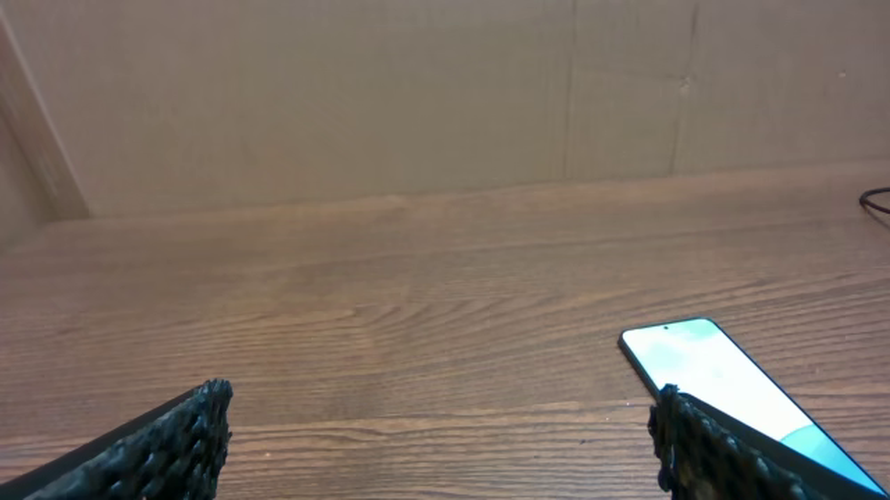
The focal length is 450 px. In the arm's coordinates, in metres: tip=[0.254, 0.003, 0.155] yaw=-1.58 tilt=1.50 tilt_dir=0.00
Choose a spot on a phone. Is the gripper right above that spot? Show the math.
Phone: at (682, 353)
Where the gripper would land: below the picture
Offset right in the picture ~ 0.159 m
Offset up in the picture ~ 0.175 m
Picture right, in the arm's axes = (cos(yaw), sin(yaw)) = (cos(-1.58), sin(-1.58)) = (-0.009, -1.000)
Picture up, in the arm's axes = (-sin(yaw), cos(yaw)) = (1.000, -0.009)
Move = offset right * picture right + offset up * picture up = 0.159 * (-0.009, -1.000) + 0.175 * (1.000, -0.009) = (0.174, -0.161) m
Goal = tip + move = (0.254, 0.003) + (0.174, -0.161) = (0.428, -0.158) m
Distance to move = sqrt(0.174**2 + (-0.161)**2) = 0.237 m
Lined up (within 0.02 m)? 0.237 >= 0.02, so no
